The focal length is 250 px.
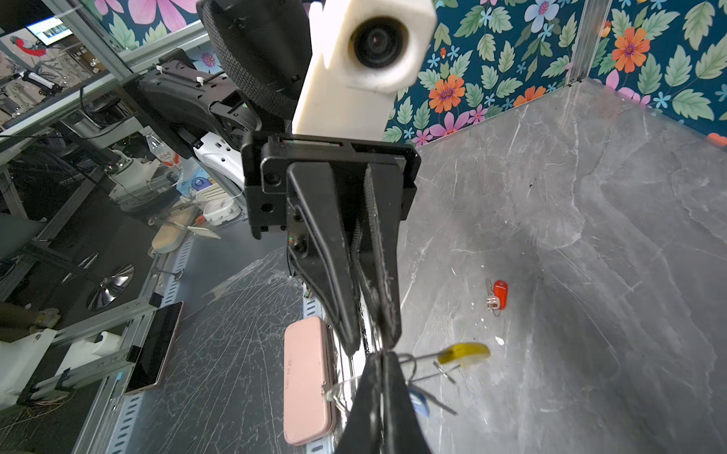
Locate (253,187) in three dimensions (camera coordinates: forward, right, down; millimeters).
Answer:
(139, -69, -16)

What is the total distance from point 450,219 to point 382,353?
0.477 metres

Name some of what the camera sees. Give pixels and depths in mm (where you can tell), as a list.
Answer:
- worktop (590, 197): 483 mm
- keyring (500, 291)
- blue key (417, 401)

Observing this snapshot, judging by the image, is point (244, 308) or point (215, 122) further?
point (244, 308)

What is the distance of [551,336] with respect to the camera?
1.217ft

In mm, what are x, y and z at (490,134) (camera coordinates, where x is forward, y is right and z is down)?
(663, 281, -205)

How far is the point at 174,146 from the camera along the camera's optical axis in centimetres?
36.6

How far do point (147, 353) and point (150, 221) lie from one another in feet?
1.247

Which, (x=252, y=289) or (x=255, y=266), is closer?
(x=252, y=289)

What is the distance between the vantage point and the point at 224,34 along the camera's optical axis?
15.4 cm

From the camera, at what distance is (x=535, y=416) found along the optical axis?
1.067 ft

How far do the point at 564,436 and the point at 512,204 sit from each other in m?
0.350

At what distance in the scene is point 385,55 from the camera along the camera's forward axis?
0.343ft

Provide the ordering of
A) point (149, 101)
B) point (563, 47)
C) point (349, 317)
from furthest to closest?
point (563, 47) → point (149, 101) → point (349, 317)

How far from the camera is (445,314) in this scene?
0.430 m

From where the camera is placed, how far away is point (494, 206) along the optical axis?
1.739ft

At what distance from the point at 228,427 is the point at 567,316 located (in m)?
0.554

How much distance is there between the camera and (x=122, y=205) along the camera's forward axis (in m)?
1.023
